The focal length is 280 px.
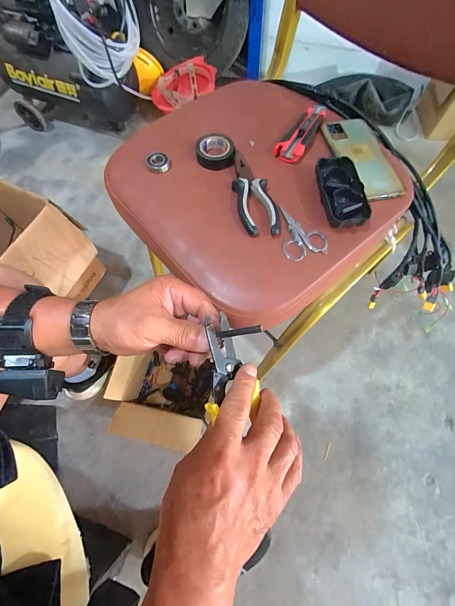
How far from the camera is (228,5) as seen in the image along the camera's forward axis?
96.4 centimetres

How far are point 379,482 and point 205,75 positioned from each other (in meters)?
1.365

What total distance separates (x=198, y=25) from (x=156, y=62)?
0.739 ft

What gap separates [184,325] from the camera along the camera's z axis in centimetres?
25.4

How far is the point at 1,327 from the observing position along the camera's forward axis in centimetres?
25.1

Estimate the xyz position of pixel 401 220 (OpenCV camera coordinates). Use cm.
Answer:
(29.0, -13.7, 46.6)

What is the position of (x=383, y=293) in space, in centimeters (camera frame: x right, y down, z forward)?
(44.3, -2.7, 79.3)

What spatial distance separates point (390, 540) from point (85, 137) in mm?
1545

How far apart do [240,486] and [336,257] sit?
28.0cm

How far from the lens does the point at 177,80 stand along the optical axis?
3.438 feet

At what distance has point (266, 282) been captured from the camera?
0.354m

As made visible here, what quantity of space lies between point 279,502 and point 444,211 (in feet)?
3.565

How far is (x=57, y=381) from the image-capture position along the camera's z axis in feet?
0.932

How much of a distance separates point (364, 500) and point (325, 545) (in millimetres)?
127

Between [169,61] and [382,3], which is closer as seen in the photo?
[382,3]

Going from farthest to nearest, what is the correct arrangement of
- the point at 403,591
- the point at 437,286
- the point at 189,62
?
the point at 189,62 → the point at 403,591 → the point at 437,286

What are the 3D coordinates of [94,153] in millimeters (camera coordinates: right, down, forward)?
(-496, -558, 1043)

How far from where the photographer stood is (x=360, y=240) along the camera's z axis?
36.6 cm

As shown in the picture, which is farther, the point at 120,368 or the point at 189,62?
the point at 189,62

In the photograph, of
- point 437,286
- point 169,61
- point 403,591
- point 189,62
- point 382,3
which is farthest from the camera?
point 169,61

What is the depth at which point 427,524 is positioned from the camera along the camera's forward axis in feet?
1.973

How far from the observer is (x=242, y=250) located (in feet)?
1.202
